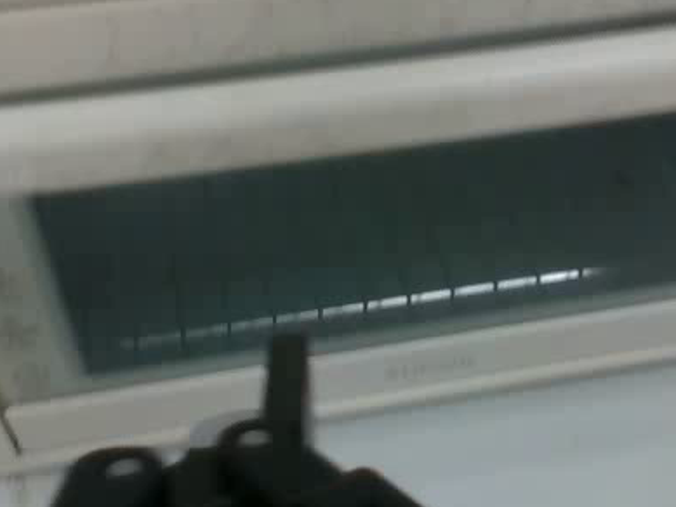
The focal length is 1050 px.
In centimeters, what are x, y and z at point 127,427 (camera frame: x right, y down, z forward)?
(-9.5, 7.9, 47.6)

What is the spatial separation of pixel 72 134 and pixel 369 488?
169 millimetres

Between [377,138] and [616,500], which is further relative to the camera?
[616,500]

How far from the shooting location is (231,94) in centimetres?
27.3

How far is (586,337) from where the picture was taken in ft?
1.66

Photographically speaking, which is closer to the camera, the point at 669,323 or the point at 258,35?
the point at 258,35

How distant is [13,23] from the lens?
0.28m

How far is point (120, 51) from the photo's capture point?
295 mm

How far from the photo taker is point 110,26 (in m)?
0.29

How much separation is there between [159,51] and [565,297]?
0.27m

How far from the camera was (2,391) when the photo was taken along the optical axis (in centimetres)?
44.2

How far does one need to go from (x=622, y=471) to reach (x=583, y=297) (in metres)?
0.09

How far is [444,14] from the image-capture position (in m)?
0.31

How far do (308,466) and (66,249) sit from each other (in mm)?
278

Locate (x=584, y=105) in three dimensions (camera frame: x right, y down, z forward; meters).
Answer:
(0.068, -0.041, 0.289)

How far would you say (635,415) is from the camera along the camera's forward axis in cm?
53.1

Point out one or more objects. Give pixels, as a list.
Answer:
- glass [431, 242]
